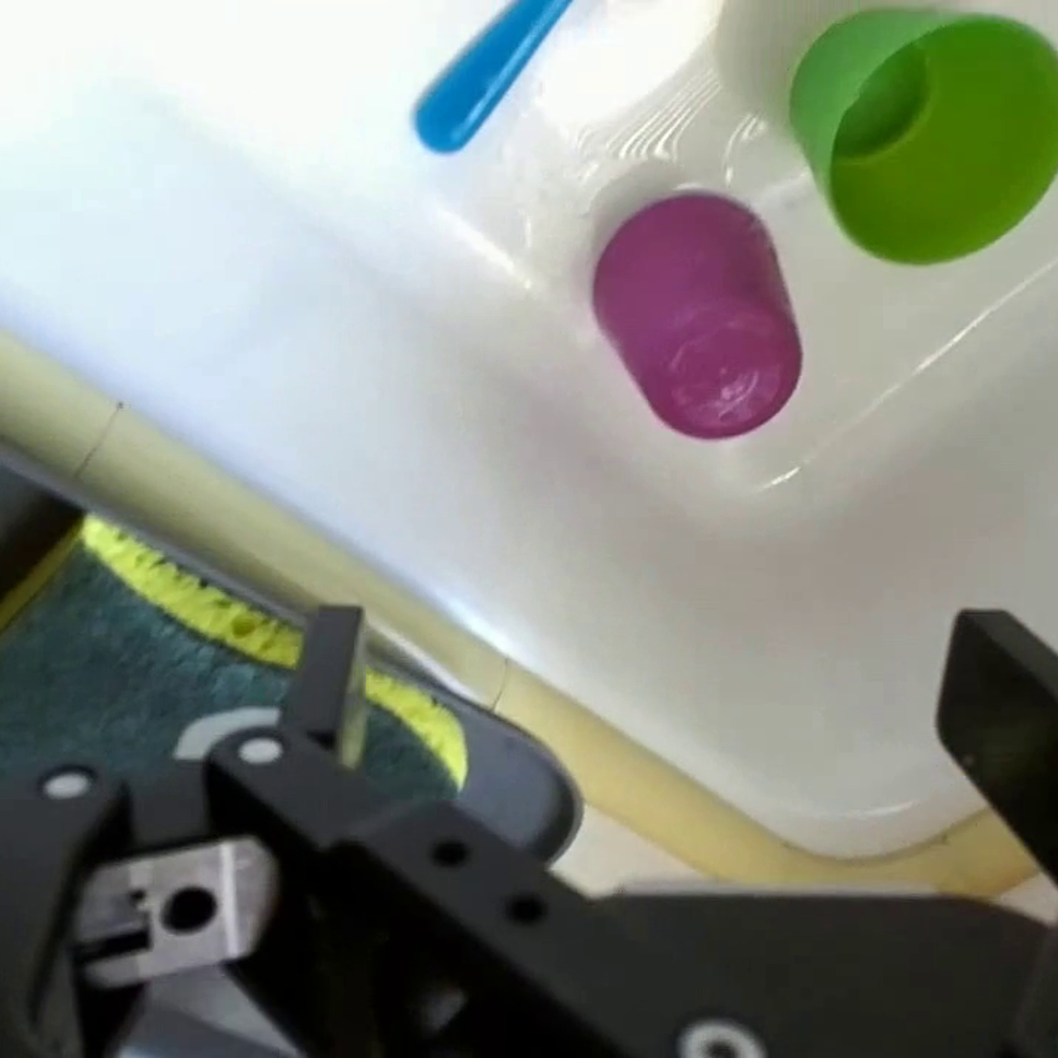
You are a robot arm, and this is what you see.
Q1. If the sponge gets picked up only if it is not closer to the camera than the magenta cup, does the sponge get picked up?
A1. No.

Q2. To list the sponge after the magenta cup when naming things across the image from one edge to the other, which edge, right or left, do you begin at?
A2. Right.

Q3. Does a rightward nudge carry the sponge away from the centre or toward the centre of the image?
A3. Toward the centre.

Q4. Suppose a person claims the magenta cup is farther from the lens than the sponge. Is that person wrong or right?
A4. Right.

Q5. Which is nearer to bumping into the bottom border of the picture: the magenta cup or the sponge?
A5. The sponge.

